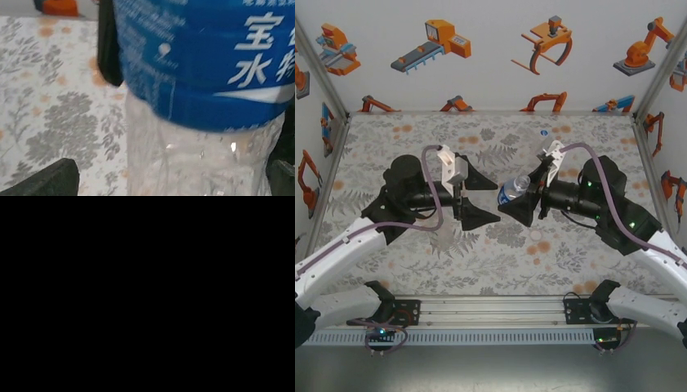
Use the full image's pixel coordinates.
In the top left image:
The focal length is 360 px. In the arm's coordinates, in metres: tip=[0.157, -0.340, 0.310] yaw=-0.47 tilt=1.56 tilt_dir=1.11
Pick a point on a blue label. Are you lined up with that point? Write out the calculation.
Blue label: at (215, 39)
Spot straight below the gripper: (173, 166)
Offset right in the picture ≈ 0.009 m
Offset up in the picture ≈ -0.008 m, after correcting for the viewing angle (in raw pixels, the point is above the landing spot)
Picture right, in the arm's axes = (cos(yaw), sin(yaw)) = (cos(-0.47), sin(-0.47)) = (0.892, -0.453)
Picture up, in the arm's axes = (-sin(yaw), cos(yaw)) = (0.453, 0.892)
Move = offset right · picture right + offset up · picture up = 0.009 · (0.892, -0.453) + (-0.008) · (0.453, 0.892) = (0.004, -0.011) m
New position = tip + move = (0.157, -0.340) + (0.004, -0.011) = (0.161, -0.351) m
Length of the move = √(0.004² + (-0.011)²) = 0.012 m
Lined up (within 0.02 m)? 0.012 < 0.02, so yes
